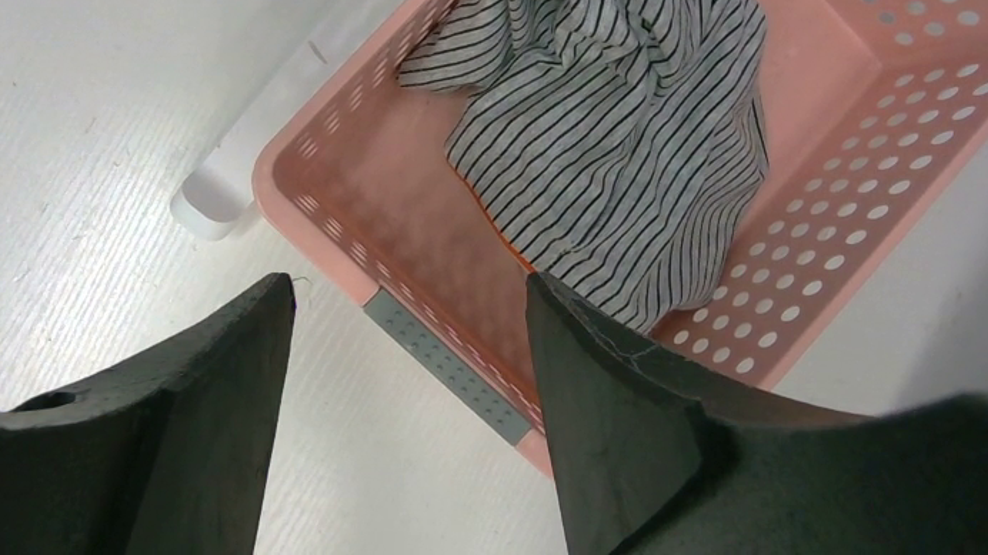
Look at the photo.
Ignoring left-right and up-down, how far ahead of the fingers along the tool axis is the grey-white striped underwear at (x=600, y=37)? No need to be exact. The grey-white striped underwear at (x=600, y=37): 12 centimeters.
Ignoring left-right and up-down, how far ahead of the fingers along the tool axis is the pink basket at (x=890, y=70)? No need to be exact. The pink basket at (x=890, y=70): 19 centimeters.
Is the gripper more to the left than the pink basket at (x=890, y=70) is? yep
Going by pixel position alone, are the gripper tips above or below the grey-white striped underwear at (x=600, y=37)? The gripper tips appear below the grey-white striped underwear at (x=600, y=37) in the picture.
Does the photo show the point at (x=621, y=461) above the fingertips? Nope.
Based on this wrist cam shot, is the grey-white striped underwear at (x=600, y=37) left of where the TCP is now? nope
